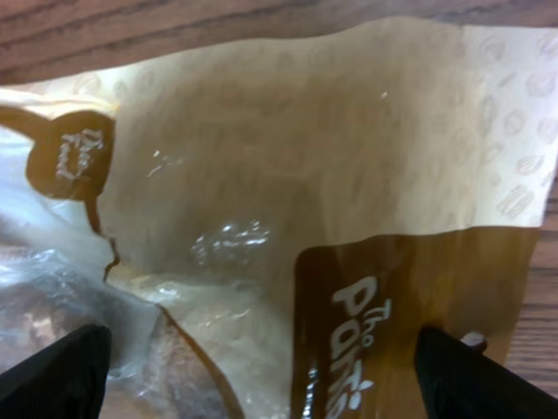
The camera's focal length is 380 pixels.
Query: How far back from the lens is the point at (x=257, y=390)? No need to be exact. Spell it out.
Result: Ten centimetres
Query: So how far is the point at (x=180, y=214) from the point at (x=366, y=132)? No need to be exact. Spell it out.
Result: Five centimetres
Query: Give the 3D distance separating the point at (x=113, y=16) and the point at (x=514, y=97). No need to be exact. Spell it out.
Result: Ten centimetres
Query: What is the distance between the camera and the point at (x=514, y=97)? No need to be exact. Spell it out.
Result: Nine centimetres
Query: So how far away from us is the point at (x=366, y=132) in this picture? No need to be exact. Spell it out.
Result: Nine centimetres
Query: Is the gap between the camera and the point at (x=113, y=16) smaller than 5 centimetres? Yes or no?
Result: No
Query: What's the z-distance of the point at (x=438, y=346) from the camera? No need to be exact. Spell it out.
Result: Nine centimetres
Query: Can you tell how far the point at (x=126, y=32) is from the camera? No need to be exact. Spell it out.
Result: Nine centimetres
